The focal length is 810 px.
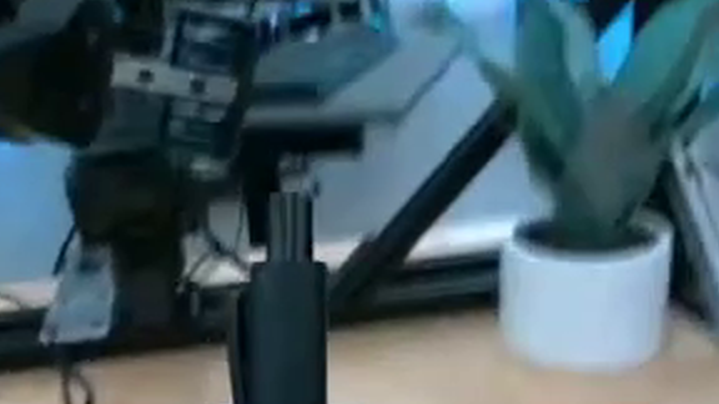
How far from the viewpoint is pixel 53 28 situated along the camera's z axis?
0.935ft

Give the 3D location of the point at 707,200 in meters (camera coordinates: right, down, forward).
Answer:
(0.218, 0.002, 0.563)

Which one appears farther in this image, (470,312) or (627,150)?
(470,312)

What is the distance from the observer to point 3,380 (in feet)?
1.709

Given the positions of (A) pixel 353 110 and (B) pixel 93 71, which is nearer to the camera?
(B) pixel 93 71

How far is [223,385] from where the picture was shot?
1.667 feet

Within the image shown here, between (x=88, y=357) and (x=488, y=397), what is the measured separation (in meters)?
0.272

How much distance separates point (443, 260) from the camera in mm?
632

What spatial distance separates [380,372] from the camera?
516 mm

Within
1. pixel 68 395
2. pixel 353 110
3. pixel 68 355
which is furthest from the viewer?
pixel 353 110

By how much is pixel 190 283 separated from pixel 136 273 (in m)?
0.044

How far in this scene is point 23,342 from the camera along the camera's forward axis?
54.1cm

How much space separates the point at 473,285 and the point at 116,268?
25.5 centimetres

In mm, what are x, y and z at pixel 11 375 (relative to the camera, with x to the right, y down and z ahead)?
(-244, 120, 528)

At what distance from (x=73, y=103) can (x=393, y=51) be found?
952 millimetres

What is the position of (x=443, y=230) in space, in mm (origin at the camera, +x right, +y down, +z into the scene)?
(65, 25, 685)

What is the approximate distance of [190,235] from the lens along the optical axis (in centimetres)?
57.6

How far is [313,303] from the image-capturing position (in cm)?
9.8

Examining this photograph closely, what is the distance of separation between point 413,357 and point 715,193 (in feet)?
0.722

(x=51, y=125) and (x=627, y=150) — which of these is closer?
(x=51, y=125)

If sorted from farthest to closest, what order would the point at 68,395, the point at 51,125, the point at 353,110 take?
the point at 353,110 > the point at 68,395 > the point at 51,125

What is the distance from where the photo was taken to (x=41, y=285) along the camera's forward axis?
64.1 cm

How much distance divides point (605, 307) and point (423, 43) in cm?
83.5
